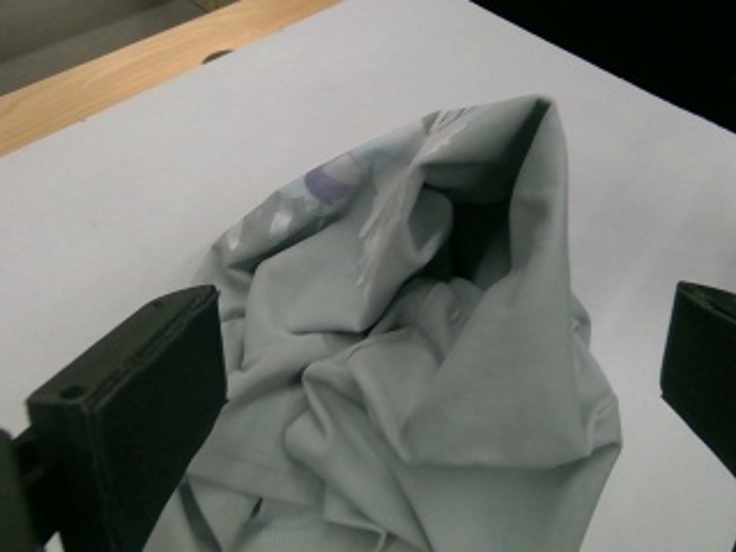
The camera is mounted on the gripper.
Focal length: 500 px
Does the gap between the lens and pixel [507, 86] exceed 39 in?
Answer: Nope
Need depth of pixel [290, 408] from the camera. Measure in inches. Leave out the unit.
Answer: 9
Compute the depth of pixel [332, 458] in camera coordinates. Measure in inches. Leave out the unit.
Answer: 9
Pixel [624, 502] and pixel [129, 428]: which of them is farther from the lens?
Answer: pixel [624, 502]
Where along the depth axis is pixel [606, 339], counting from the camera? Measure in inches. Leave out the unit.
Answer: 12
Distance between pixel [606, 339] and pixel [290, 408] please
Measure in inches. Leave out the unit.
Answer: 8
